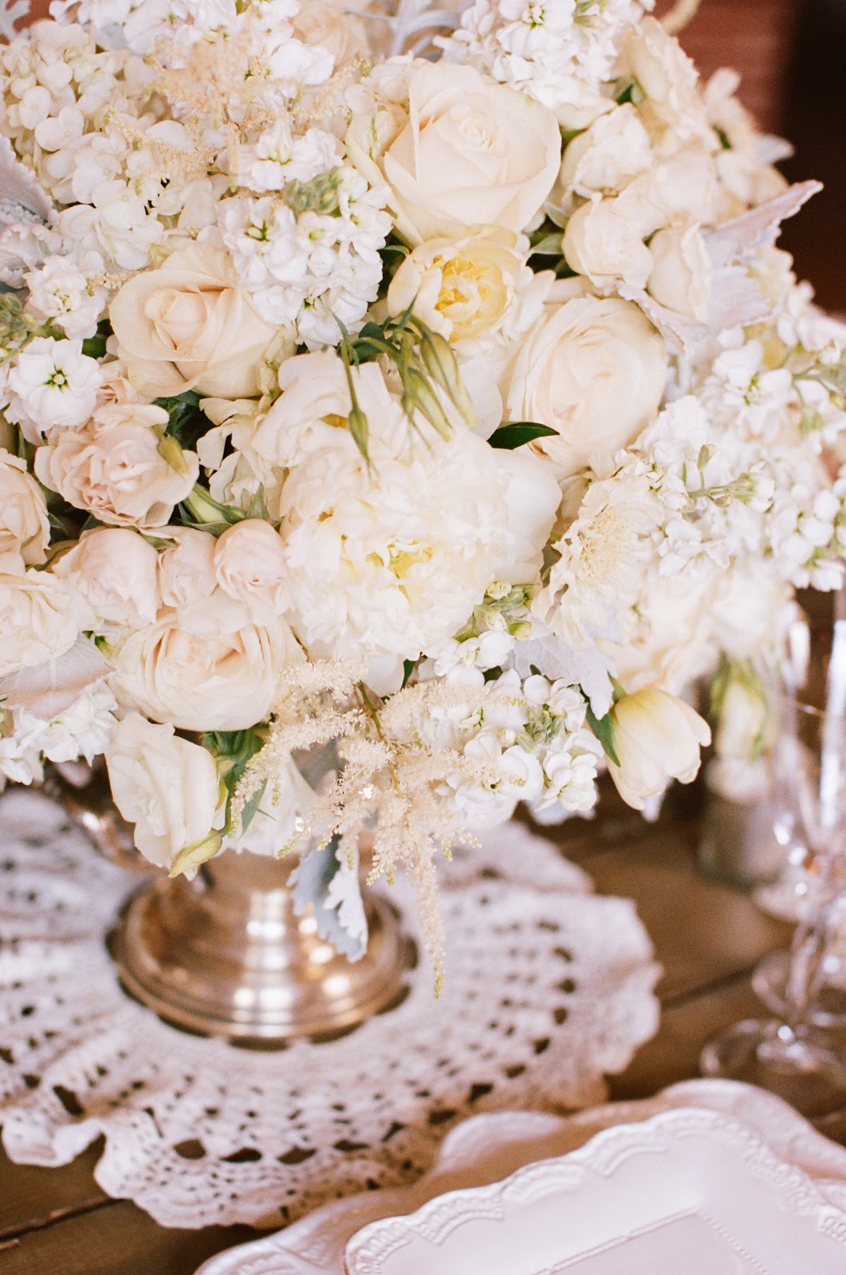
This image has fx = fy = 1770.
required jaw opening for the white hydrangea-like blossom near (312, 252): 2.7 inches
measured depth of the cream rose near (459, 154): 23.6 inches
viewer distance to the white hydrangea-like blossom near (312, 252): 22.7 inches
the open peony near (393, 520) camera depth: 23.0 inches
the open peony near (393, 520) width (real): 3.8 inches
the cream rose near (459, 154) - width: 2.9 inches
